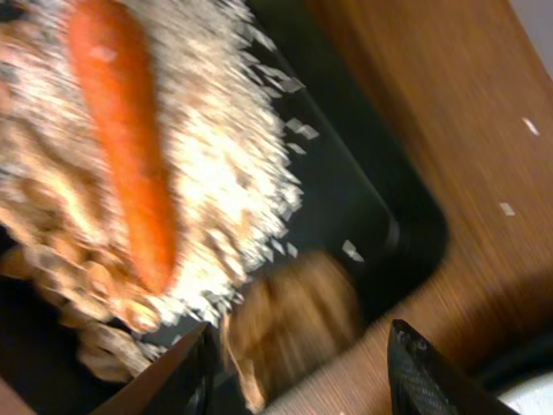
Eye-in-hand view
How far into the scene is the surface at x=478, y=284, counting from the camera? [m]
0.212
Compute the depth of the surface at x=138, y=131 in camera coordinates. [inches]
6.6
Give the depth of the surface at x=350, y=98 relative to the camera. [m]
0.196
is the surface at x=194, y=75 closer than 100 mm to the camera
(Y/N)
N.
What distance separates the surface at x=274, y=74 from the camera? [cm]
19.1
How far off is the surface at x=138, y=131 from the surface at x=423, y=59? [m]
0.152
